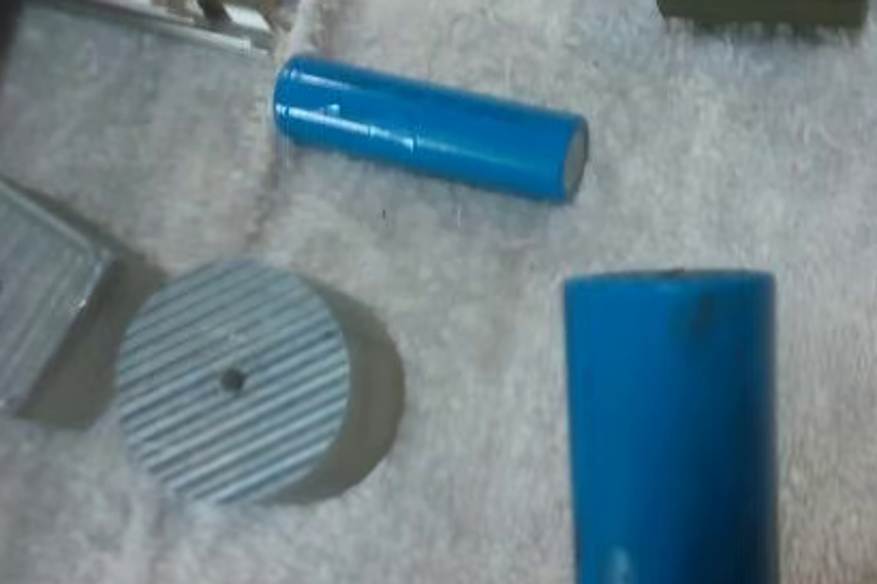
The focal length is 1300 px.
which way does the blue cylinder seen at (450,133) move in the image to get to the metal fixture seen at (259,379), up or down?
Down
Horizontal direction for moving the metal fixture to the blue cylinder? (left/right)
Right
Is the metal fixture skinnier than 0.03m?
No
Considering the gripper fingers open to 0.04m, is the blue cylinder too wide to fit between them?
No
